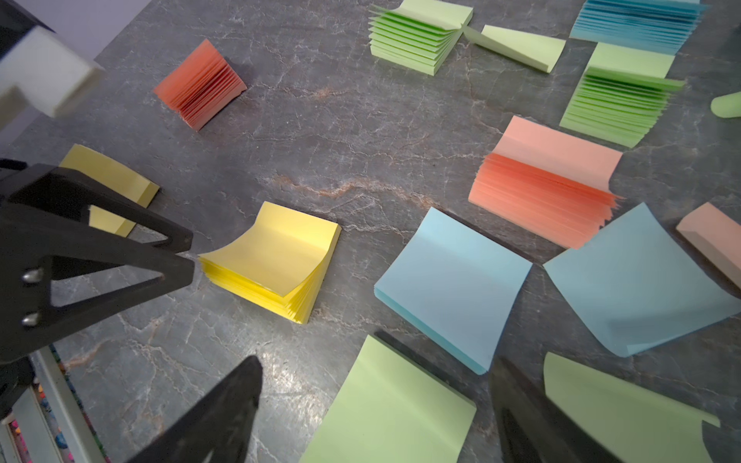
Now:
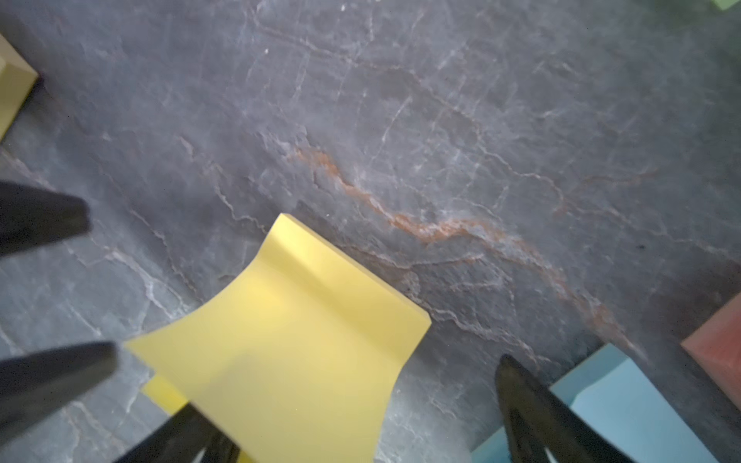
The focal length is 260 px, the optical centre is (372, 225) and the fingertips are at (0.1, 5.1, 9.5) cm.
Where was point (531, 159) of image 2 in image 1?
[374, 148]
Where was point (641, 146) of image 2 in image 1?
[419, 128]
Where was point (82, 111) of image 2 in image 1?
[177, 195]
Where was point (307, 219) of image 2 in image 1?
[278, 203]
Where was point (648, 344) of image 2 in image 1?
[453, 206]
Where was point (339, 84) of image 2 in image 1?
[288, 148]
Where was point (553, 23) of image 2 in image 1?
[370, 100]
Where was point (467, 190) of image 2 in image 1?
[350, 169]
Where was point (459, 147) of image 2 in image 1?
[343, 154]
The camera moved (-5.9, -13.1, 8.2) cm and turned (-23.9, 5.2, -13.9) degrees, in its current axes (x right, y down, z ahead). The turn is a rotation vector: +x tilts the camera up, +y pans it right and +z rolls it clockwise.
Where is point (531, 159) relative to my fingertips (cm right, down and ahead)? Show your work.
In image 1: (374, 148)
Lens distortion: small
Without the rotation = (374, 148) rotated by (23.9, -5.2, 13.9) degrees = (386, 6)
Disparity in y = 6 - 159 = -153 px
Pixels from centre = 6 - 225 = -219 px
Depth = (focal length * move down - pixels from centre * move ahead) / disparity = (260 * (-13.1) - (-219) * 8.2) / (-153) = (-3406 - (-1795.8)) / (-153) = -1610.2 / (-153) = 10.5 cm
Right of the camera ~ 6.4 cm
Down from the camera ~ -2.5 cm
Offset = (right, down, depth) - fingertips = (6.4, -2.5, 10.5) - (0.1, 5.1, 9.5) = (6.3, -7.6, 1.0) cm
If I closed now, would that point be between the fingertips? no
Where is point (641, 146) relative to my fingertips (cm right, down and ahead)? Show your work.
In image 1: (419, 128)
Lens distortion: small
Without the rotation = (419, 128) rotated by (23.9, -5.2, 13.9) degrees = (448, -6)
Disparity in x = 448 - 641 = -193 px
Pixels from centre = 448 - 372 = 76 px
Depth = (focal length * move right - pixels from centre * move ahead) / disparity = (260 * (-5.9) - 76 * 8.2) / (-193) = (-1534 - 623.2) / (-193) = -2157.2 / (-193) = 11.2 cm
Right of the camera ~ 11.6 cm
Down from the camera ~ -3.2 cm
Offset = (right, down, depth) - fingertips = (11.6, -3.2, 11.2) - (0.1, 5.1, 9.5) = (11.5, -8.3, 1.7) cm
If I closed now, would that point be between the fingertips? no
